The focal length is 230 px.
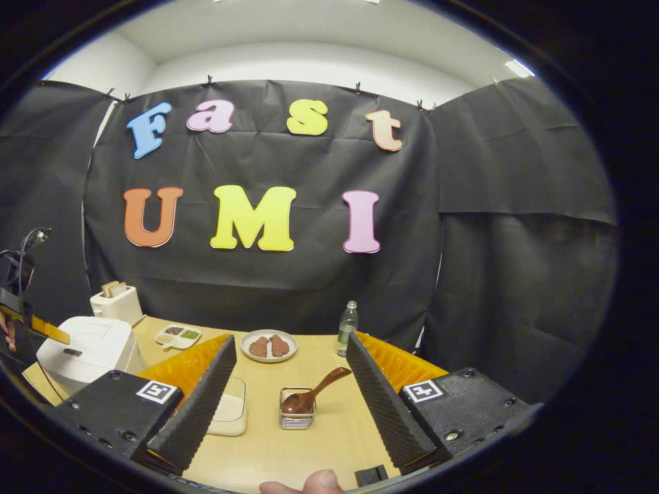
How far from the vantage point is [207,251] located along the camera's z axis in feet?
2.657

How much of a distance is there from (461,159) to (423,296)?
0.796 metres

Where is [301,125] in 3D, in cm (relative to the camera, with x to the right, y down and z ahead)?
(-10.9, -66.7, 92.2)

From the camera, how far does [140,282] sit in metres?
0.697

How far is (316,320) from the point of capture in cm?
92.3

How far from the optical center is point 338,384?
1.659 feet

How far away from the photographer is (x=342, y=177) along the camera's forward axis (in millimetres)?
961

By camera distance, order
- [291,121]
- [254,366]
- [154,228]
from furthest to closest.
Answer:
[291,121] > [154,228] > [254,366]

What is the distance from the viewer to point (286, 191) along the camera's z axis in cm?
90.6

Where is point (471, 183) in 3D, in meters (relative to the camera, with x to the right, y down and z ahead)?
(0.676, -0.328, 0.834)

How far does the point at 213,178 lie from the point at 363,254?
2.481 feet

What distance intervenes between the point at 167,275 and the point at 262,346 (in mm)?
533

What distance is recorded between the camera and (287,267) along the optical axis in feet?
2.923

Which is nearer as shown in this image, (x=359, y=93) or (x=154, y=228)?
(x=154, y=228)

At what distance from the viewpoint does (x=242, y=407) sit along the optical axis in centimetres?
34.4

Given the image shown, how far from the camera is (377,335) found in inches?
39.14

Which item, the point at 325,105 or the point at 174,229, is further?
the point at 325,105

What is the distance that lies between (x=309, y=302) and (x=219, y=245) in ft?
1.534

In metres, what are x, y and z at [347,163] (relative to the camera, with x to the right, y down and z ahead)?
(0.098, -0.437, 0.967)

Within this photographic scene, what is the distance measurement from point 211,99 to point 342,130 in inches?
27.76

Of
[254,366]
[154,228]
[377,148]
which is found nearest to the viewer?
[254,366]

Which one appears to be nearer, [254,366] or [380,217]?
[254,366]

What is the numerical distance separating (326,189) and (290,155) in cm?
24.4
